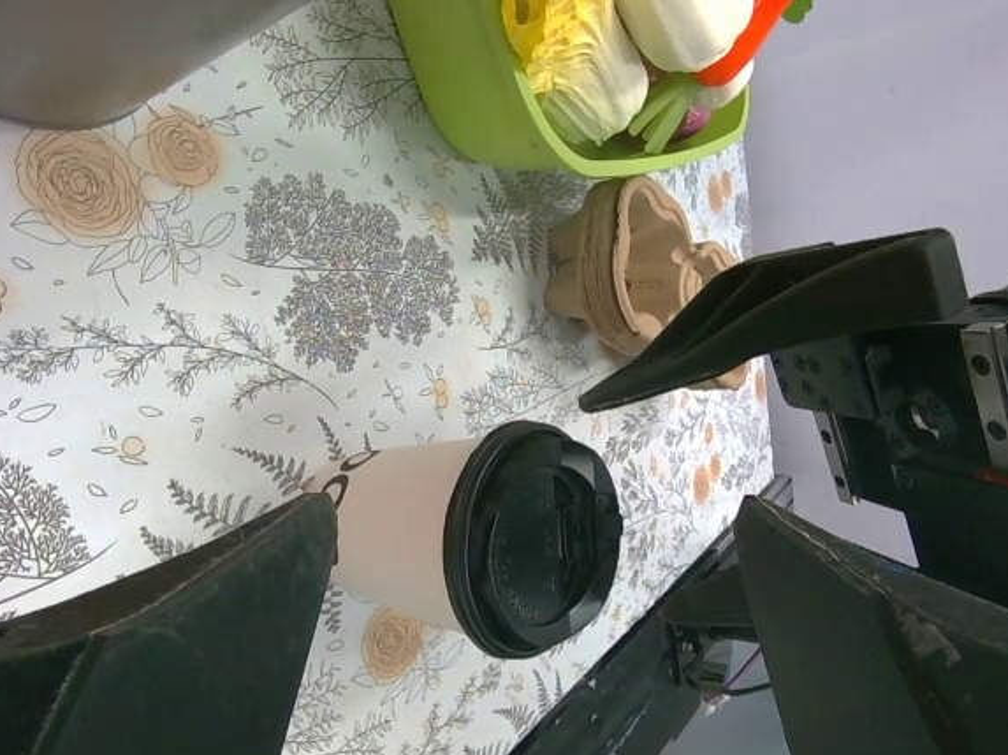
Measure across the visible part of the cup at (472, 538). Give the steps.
Actual size: about 8.0 cm
Opposite edges: (453, 441), (497, 657)
Apparent size = sqrt((497 - 453)^2 + (657 - 441)^2) = 220 px
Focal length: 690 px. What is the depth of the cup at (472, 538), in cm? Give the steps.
Distance = focal length * actual size / apparent size = 690 * 8.0 / 220 = 25.1 cm
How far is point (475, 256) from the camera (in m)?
0.41
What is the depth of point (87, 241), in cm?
23.6
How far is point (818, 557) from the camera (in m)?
0.11
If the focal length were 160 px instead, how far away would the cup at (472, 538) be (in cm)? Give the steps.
Distance = focal length * actual size / apparent size = 160 * 8.0 / 220 = 5.8 cm
